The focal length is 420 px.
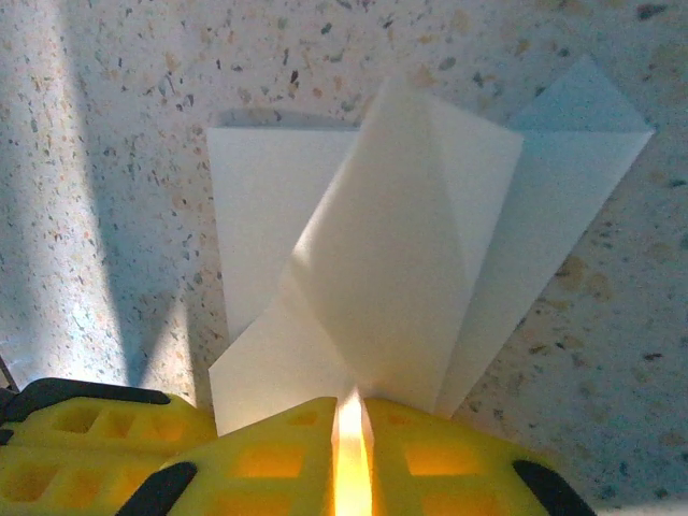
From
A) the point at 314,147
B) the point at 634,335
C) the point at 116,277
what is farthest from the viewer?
the point at 116,277

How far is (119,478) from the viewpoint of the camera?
9.9 centimetres

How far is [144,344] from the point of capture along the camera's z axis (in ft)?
0.460

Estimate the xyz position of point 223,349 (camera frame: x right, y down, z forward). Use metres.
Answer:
(-0.034, 0.024, 0.116)

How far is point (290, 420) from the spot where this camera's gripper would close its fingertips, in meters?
0.019

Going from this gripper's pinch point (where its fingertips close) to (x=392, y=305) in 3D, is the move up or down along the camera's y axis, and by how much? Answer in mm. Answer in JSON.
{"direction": "up", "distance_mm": 26}

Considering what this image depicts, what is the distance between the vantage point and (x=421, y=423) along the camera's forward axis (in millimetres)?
76

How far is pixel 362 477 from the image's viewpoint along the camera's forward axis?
0.324 ft

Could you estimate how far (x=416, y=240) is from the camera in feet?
0.243

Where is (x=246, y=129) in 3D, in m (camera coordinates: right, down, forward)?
(-0.021, -0.028, 0.089)

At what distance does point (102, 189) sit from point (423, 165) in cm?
10.4

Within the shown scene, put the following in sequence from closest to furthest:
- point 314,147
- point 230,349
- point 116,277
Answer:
1. point 314,147
2. point 230,349
3. point 116,277

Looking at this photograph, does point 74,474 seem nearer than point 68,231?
Yes

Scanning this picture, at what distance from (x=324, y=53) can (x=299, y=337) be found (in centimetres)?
5.9

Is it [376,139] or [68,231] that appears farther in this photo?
[68,231]

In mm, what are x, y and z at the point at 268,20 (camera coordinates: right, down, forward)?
(-15, -46, 79)

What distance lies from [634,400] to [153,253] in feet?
0.387

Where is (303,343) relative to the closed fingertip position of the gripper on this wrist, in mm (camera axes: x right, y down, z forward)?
(-11, -16, 4)

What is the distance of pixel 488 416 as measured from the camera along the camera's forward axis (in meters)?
0.077

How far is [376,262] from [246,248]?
3.6 cm

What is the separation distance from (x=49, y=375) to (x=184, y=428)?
12.5cm

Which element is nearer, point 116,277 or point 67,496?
point 67,496

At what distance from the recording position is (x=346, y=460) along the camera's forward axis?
0.330 ft

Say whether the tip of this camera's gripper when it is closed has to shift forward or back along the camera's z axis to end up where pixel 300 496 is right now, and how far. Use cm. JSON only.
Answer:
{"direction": "back", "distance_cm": 3.6}

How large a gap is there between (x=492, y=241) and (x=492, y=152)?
0.55 inches

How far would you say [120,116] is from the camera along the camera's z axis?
112mm

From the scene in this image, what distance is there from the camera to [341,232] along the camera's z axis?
0.271ft
